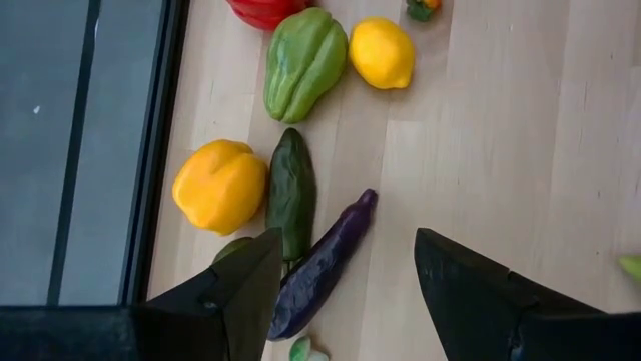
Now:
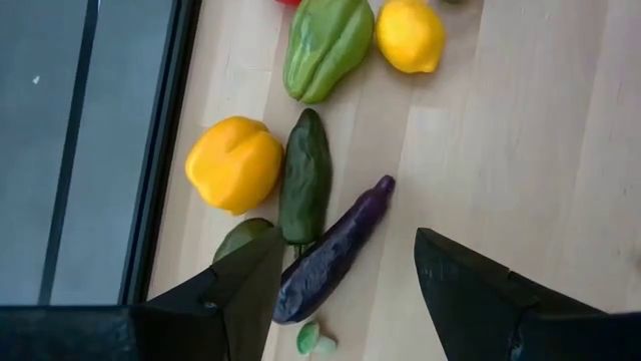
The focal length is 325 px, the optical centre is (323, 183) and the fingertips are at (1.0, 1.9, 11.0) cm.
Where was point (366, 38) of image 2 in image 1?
[340, 58]
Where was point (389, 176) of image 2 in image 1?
[371, 190]
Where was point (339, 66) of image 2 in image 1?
[315, 87]
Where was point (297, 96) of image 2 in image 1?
[278, 117]
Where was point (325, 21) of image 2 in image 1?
[299, 46]
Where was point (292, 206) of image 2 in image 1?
[278, 223]
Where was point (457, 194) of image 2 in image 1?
[438, 203]
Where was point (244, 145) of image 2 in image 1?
[228, 168]
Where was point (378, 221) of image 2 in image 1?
[362, 235]
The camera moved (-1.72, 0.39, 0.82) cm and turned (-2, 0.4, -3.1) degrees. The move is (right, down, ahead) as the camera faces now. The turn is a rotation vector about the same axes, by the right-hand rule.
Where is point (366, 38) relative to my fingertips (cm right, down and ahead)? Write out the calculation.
Match in image 1: (340, 58)
Lens distortion: small
With the camera's turn undone = (340, 58) rotated by (2, -0.4, 3.1) degrees = (345, 46)
Disparity in x = 345 - 366 = -21 px
Pixels from centre = 345 - 323 = 22 px
Depth = (focal length * move right - pixels from centre * move ahead) / disparity = (325 * (-1.72) - 22 * 0.82) / (-21) = (-559 - 18.04) / (-21) = -577.04 / (-21) = 27.5 cm
Right of the camera = (x - centre x) * depth / focal length = (366 - 323) * 27.5 / 325 = 3.6 cm
Down from the camera = (y - centre y) * depth / focal length = (38 - 183) * 27.5 / 325 = -12.3 cm
From the fingertips = (right, down, depth) - fingertips = (3.6, -12.3, 27.5) - (1.0, 1.9, 11.0) = (2.6, -14.2, 16.5) cm
Would the fingertips close on that exact spot? no
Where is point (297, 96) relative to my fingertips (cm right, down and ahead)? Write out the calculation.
Match in image 1: (278, 117)
Lens distortion: small
With the camera's turn undone = (278, 117) rotated by (2, -0.4, 3.1) degrees = (279, 103)
Disparity in x = 279 - 297 = -18 px
Pixels from centre = 279 - 323 = -44 px
Depth = (focal length * move right - pixels from centre * move ahead) / disparity = (325 * (-1.72) - (-44) * 0.82) / (-18) = (-559 - (-36.08)) / (-18) = -522.92 / (-18) = 29.1 cm
Right of the camera = (x - centre x) * depth / focal length = (297 - 323) * 29.1 / 325 = -2.3 cm
Down from the camera = (y - centre y) * depth / focal length = (96 - 183) * 29.1 / 325 = -7.8 cm
From the fingertips = (right, down, depth) - fingertips = (-2.3, -7.8, 29.1) - (1.0, 1.9, 11.0) = (-3.3, -9.7, 18.1) cm
Would the fingertips close on that exact spot? no
